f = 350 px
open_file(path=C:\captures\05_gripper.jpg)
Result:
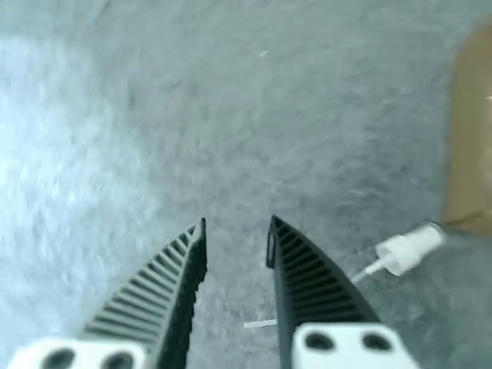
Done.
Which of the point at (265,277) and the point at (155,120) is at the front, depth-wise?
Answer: The point at (265,277)
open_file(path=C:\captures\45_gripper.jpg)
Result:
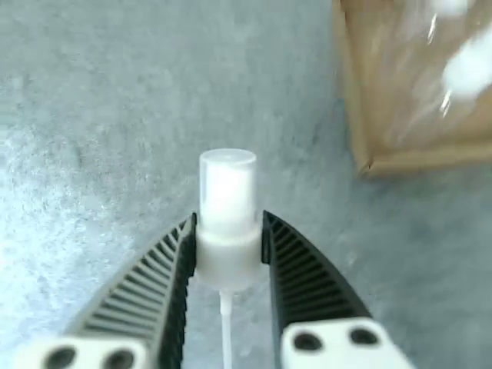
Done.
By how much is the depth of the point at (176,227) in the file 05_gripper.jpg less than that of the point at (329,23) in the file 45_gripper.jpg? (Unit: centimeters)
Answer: 7 cm
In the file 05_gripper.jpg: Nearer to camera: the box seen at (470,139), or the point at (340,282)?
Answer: The point at (340,282)
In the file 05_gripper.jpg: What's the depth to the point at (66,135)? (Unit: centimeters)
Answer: Around 31 cm
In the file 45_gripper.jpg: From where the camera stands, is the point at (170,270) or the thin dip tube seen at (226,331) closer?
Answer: The point at (170,270)
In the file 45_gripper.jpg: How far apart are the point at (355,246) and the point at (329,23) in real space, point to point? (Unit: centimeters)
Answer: Around 22 cm
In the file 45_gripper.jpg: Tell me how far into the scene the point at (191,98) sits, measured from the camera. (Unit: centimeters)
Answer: Around 35 cm
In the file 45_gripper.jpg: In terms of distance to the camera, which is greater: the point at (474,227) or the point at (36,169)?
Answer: The point at (36,169)
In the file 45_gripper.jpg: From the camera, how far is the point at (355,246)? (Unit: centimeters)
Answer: Around 30 cm
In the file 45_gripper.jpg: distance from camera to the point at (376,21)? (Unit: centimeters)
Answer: Around 32 cm
